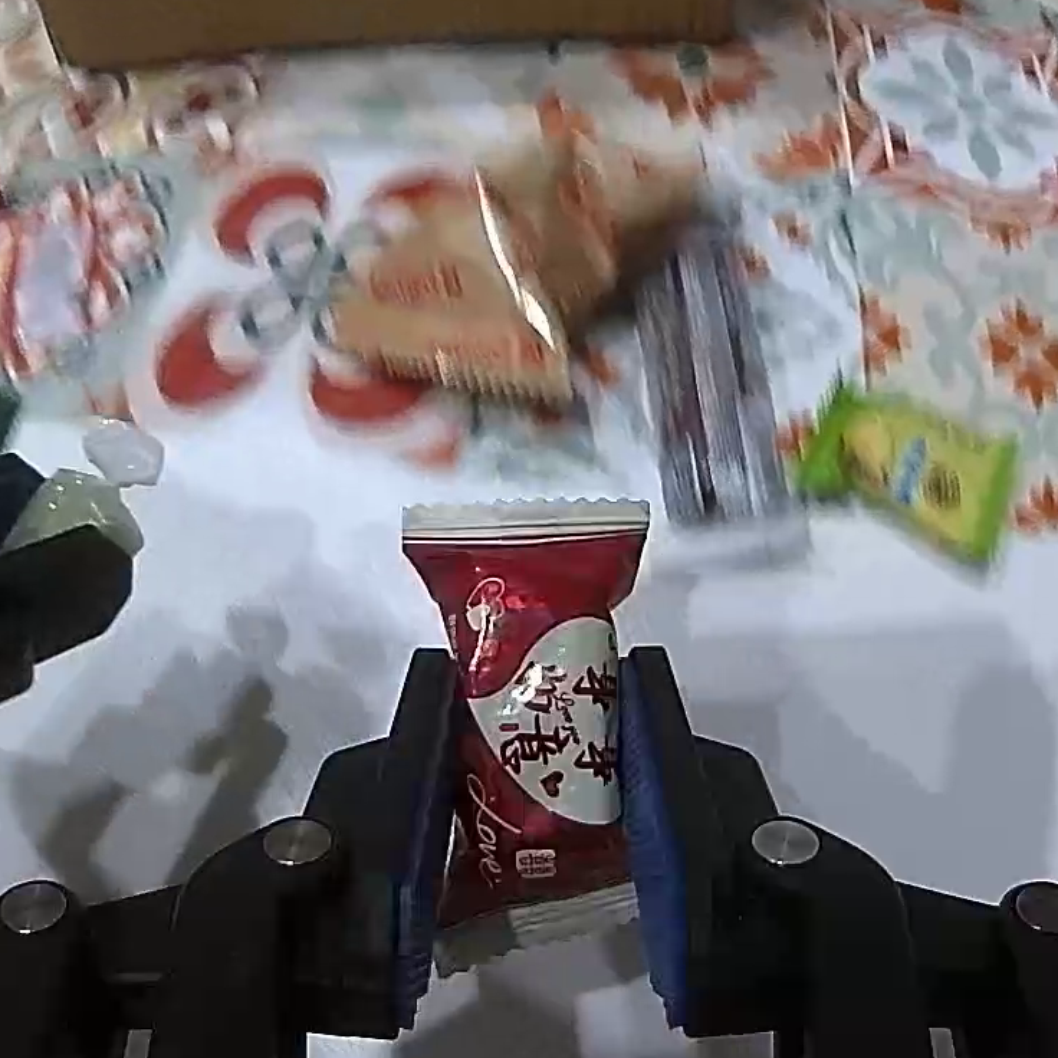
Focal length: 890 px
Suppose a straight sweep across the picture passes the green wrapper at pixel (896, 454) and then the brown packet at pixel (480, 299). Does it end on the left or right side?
left
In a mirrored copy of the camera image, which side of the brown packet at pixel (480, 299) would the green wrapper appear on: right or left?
left
